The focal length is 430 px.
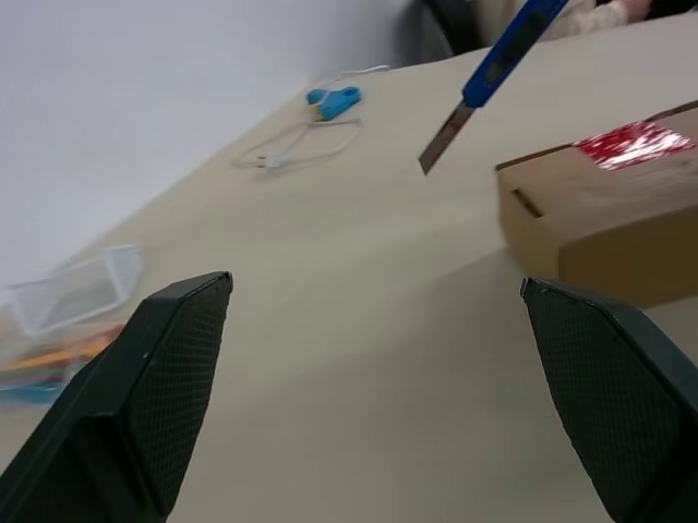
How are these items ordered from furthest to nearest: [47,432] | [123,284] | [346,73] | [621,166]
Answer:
[346,73] → [123,284] → [621,166] → [47,432]

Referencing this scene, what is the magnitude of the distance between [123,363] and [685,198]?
0.239m

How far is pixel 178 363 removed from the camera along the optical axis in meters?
0.070

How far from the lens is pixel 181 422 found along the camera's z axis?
7.2 centimetres

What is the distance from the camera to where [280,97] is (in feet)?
2.497

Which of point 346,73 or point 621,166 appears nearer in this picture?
point 621,166

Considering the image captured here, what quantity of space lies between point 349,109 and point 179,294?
753 millimetres

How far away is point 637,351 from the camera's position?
6.4 centimetres

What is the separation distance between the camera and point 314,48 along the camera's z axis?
80.7 centimetres

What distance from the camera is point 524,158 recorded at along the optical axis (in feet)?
0.953

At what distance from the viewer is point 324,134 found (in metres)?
0.689

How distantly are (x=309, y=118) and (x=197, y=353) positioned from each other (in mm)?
777

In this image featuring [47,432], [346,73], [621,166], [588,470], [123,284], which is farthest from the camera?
[346,73]

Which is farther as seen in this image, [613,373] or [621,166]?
[621,166]

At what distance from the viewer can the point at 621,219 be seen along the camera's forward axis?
0.204 metres

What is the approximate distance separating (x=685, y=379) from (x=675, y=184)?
197mm

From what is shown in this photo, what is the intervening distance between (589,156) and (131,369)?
11.09 inches

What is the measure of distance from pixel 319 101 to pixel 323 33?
0.152m

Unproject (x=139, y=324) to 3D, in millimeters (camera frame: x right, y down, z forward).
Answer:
(-34, 10, 70)

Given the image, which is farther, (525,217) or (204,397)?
(525,217)

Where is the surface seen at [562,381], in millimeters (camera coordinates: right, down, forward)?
(43, 24, 85)

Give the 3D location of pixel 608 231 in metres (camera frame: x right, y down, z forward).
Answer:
(0.125, -0.015, 0.205)

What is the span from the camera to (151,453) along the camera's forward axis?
0.063 m
